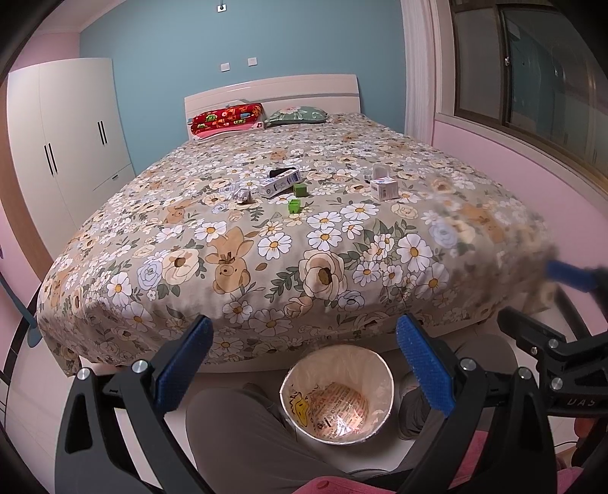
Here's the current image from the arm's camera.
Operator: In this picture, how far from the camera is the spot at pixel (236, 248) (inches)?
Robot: Close to 17.3 inches.
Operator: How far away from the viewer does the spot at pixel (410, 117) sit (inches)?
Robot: The depth is 76.0 inches.
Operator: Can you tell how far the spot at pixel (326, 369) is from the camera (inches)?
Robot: About 22.5 inches.
